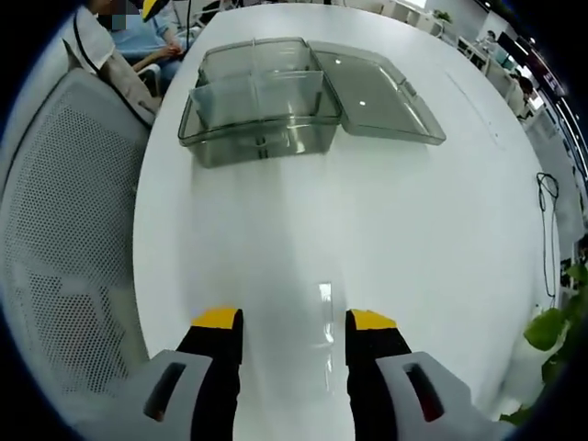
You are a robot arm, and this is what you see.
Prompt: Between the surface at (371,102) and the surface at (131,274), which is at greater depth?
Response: The surface at (371,102) is deeper.

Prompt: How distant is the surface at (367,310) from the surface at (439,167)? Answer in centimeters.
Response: 16.7 centimeters or so.

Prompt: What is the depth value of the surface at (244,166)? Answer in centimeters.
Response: Roughly 15.4 centimeters from the viewpoint.

